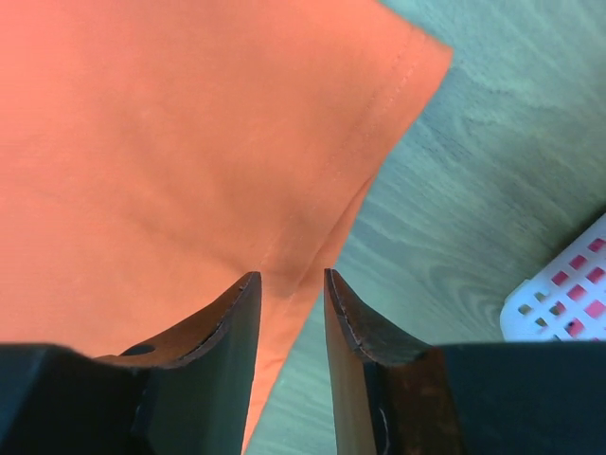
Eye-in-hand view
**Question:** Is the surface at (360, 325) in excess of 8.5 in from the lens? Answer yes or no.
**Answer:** No.

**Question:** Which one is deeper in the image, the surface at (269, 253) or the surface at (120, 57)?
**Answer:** surface at (269, 253)

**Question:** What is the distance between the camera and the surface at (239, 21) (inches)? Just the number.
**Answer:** 5.2

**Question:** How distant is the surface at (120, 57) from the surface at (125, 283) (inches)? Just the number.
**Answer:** 3.9

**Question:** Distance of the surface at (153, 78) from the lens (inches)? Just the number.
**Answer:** 5.4

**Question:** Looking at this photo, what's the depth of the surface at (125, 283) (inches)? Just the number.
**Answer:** 7.0

